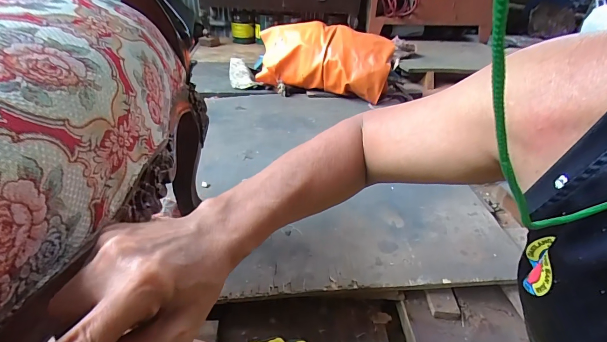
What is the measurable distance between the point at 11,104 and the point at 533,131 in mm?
341

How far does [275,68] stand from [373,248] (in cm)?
96.0

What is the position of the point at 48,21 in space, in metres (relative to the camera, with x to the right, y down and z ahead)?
(-0.232, -0.136, 0.316)

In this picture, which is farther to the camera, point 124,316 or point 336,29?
point 336,29

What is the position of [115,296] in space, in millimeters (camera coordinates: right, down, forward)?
(-103, 69, 189)

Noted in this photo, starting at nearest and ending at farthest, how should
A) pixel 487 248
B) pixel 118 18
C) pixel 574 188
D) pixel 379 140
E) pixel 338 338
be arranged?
pixel 574 188, pixel 379 140, pixel 118 18, pixel 338 338, pixel 487 248

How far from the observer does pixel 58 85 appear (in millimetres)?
259

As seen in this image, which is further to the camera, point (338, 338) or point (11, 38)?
point (338, 338)

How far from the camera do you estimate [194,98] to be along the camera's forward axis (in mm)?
633

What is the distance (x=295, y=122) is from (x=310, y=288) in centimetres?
73.0

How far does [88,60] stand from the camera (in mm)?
298

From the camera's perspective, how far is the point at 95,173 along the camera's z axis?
0.27 meters

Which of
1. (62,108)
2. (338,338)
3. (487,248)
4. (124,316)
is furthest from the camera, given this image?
(487,248)

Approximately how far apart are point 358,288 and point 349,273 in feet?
0.12

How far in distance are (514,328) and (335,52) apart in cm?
104.3

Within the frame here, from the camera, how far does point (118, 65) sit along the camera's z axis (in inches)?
12.91

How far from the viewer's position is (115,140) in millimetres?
293

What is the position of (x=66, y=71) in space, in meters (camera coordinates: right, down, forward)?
(-0.186, -0.078, 0.271)

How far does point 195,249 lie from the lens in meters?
0.24

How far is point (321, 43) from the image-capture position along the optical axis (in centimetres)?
139.5

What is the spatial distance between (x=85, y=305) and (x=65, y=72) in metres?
0.18

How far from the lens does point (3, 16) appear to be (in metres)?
0.29

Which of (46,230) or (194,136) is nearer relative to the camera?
(46,230)
